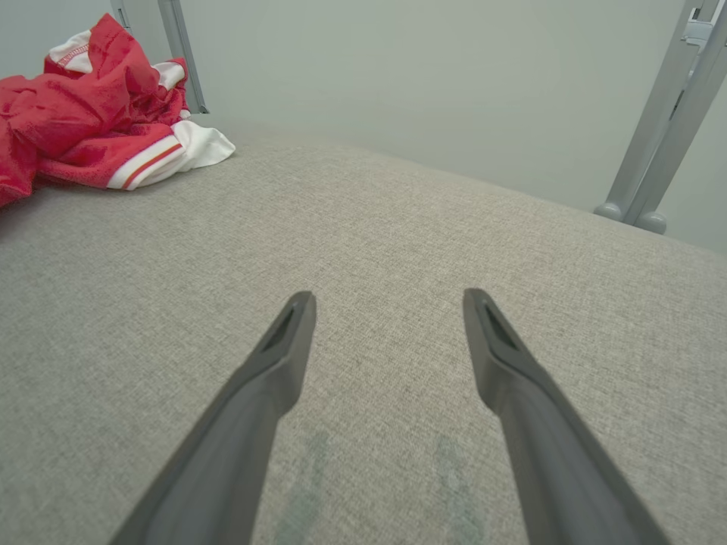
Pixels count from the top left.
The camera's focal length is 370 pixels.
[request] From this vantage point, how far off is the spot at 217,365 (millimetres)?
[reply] 169
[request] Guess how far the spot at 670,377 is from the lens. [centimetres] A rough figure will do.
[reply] 16
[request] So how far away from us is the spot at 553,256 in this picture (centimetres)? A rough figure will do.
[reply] 23
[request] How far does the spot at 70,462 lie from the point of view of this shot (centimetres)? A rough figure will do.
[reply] 14
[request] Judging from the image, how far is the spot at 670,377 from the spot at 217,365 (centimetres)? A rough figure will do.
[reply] 20
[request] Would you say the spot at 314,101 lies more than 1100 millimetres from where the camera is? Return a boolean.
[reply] false
